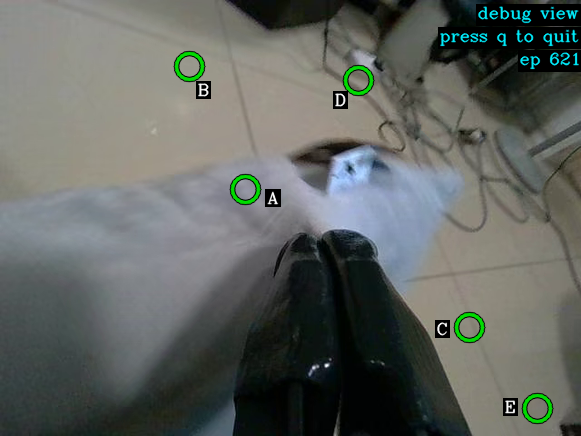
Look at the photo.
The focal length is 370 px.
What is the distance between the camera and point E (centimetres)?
approx. 98.0 cm
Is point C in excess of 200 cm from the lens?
nope
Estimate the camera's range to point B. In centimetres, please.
approx. 79.0 cm
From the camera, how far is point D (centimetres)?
approx. 118.5 cm
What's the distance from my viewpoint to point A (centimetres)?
approx. 12.7 cm
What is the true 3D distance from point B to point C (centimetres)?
approx. 91.1 cm
